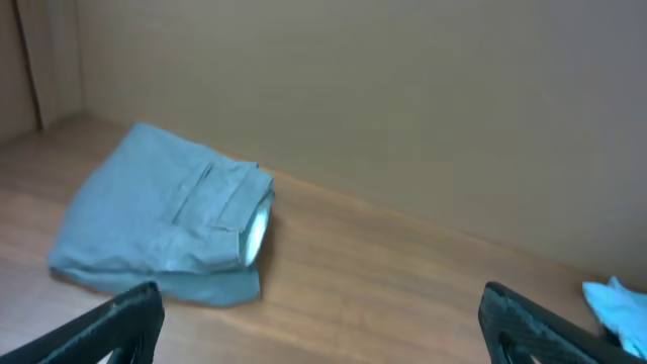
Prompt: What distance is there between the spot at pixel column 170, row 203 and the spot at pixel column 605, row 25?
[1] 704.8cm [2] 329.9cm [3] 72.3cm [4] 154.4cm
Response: [3] 72.3cm

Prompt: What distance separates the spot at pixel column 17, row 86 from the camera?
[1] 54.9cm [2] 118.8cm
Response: [1] 54.9cm

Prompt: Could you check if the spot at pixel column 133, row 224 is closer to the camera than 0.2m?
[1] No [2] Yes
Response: [1] No

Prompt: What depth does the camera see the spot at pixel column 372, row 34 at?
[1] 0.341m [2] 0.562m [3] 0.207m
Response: [2] 0.562m

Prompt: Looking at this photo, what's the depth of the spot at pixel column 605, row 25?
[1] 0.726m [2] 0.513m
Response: [2] 0.513m

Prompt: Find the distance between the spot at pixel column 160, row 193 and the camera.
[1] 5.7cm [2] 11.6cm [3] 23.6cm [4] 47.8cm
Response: [4] 47.8cm

